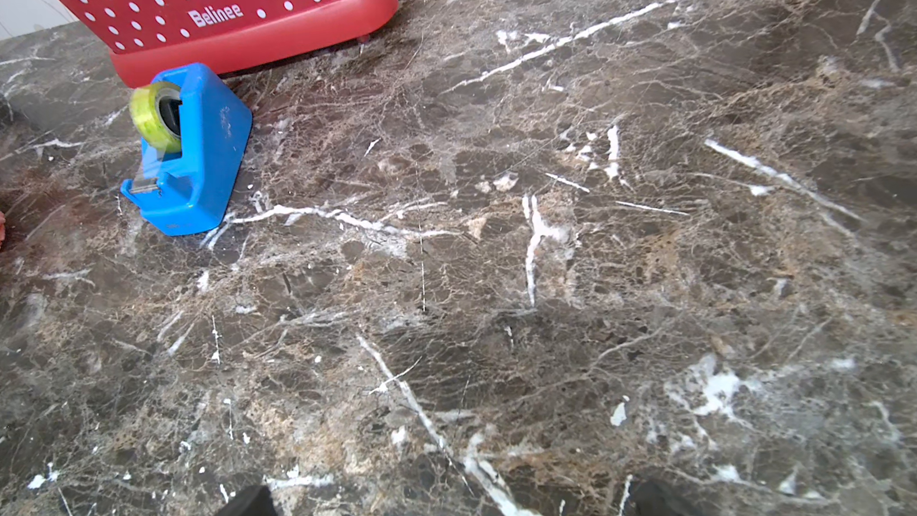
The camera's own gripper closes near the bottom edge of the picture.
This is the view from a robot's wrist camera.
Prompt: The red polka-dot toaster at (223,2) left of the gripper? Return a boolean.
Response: true

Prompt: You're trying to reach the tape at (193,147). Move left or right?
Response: left

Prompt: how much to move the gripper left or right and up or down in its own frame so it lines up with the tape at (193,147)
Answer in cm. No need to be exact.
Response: 19 cm to the left and 5 cm up

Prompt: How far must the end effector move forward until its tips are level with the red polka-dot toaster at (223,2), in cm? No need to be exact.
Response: 29 cm

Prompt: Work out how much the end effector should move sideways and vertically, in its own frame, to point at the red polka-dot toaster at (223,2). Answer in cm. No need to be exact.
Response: 19 cm to the left and 14 cm up

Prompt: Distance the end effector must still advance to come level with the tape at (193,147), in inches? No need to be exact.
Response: 9 in

